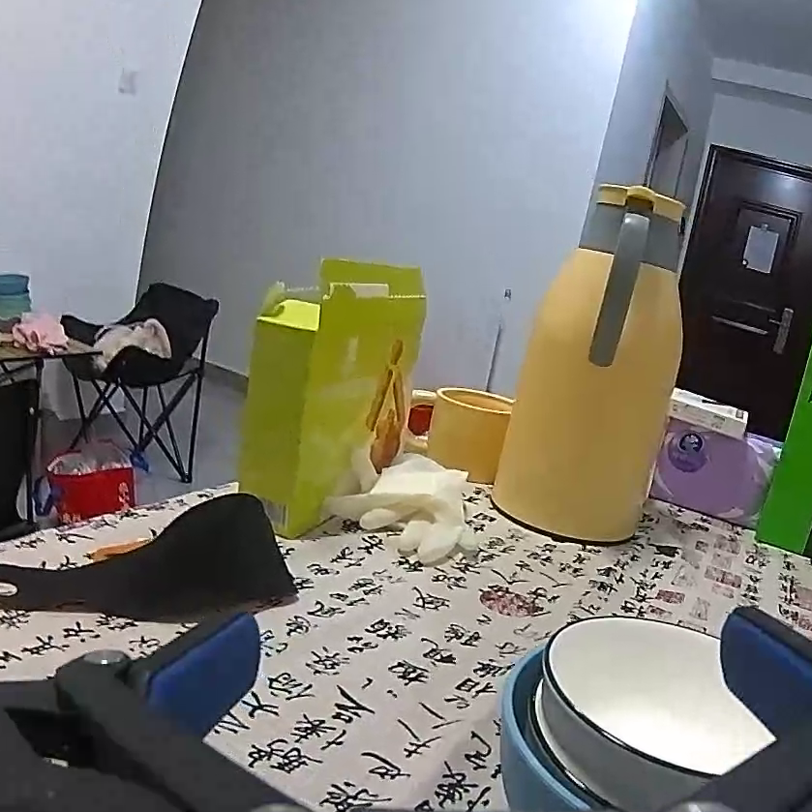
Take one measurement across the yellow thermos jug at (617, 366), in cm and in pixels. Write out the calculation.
Physical size ≈ 14.1 cm
Opposite edges: (528, 345), (674, 380)
Apparent size = √((674 - 528)² + (380 - 345)²) = 150 px
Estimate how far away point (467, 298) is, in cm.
329.0
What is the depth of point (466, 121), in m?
3.17
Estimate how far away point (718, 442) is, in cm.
82.0
